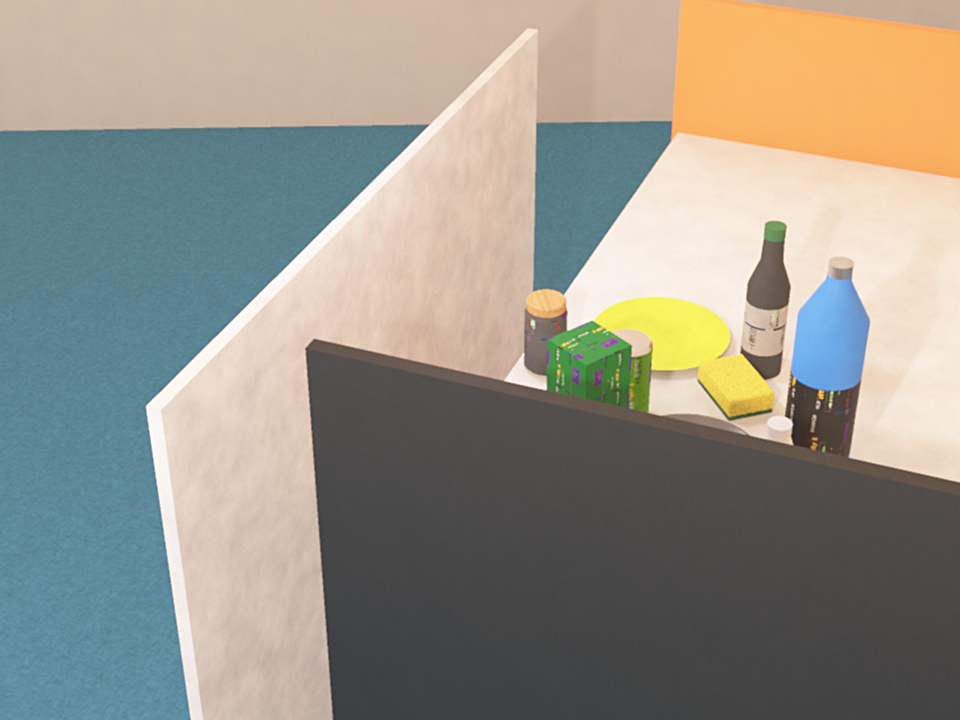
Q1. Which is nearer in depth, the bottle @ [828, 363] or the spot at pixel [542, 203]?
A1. The bottle @ [828, 363]

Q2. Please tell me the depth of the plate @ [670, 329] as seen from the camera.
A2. 2.36 m

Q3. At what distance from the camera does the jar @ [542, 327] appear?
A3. 2.22 m

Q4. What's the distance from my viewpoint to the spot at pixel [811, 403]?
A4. 1.98 m

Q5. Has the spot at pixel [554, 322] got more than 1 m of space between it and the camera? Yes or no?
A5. Yes

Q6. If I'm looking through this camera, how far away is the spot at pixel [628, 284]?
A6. 2.48 m

